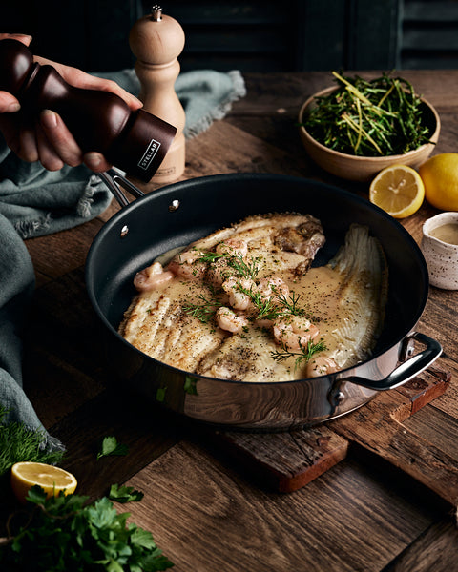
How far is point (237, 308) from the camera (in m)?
1.05
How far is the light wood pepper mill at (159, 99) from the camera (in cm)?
120.0
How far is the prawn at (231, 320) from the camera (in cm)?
102.2
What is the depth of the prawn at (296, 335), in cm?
99.8
